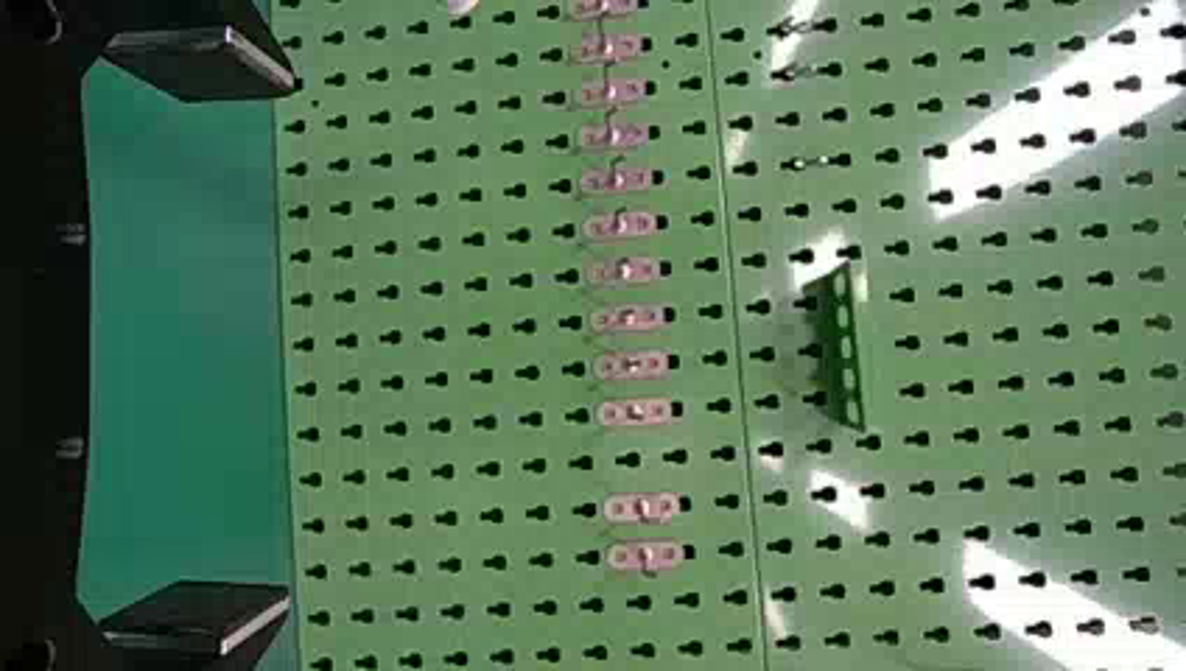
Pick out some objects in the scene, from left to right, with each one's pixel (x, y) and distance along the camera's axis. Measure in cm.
- pink plastic clip: [597, 48], 66.4 cm
- pink plastic clip: [613, 180], 65.6 cm
- pink plastic clip: [616, 412], 64.3 cm
- pink plastic clip: [616, 225], 65.3 cm
- pink plastic clip: [619, 272], 65.0 cm
- pink plastic clip: [625, 364], 64.5 cm
- pink plastic clip: [625, 90], 66.0 cm
- pink plastic clip: [627, 135], 65.7 cm
- pink plastic clip: [641, 317], 64.4 cm
- pink plastic clip: [650, 557], 62.9 cm
- pink plastic clip: [650, 507], 63.3 cm

